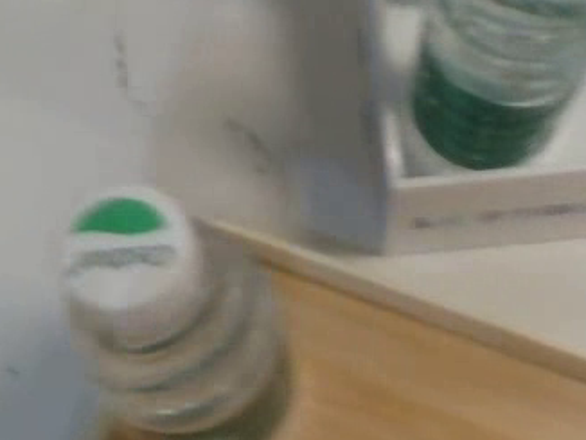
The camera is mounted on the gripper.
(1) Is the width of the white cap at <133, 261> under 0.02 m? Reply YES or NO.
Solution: NO
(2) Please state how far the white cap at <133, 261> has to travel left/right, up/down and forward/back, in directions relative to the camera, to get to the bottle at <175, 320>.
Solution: Right by 0.008 m, down by 0.014 m, forward by 0.015 m
